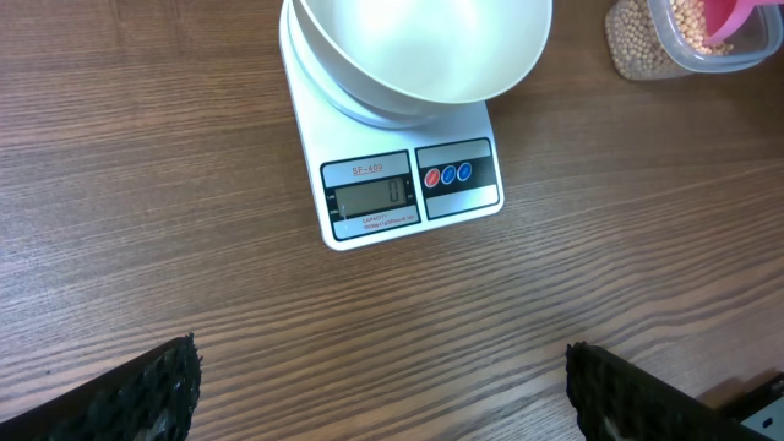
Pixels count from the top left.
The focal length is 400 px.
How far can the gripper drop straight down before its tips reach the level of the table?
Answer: 19.5 cm.
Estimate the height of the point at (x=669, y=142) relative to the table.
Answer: 0.0 cm.
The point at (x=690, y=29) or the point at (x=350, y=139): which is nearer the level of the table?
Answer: The point at (x=350, y=139).
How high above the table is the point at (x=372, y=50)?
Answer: 4.1 cm.
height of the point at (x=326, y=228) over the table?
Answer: 1.6 cm.
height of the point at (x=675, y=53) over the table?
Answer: 6.7 cm.
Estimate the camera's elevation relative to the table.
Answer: 28.8 cm.
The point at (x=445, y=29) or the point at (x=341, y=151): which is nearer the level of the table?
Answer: The point at (x=341, y=151).
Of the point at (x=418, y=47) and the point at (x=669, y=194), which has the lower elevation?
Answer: The point at (x=669, y=194).
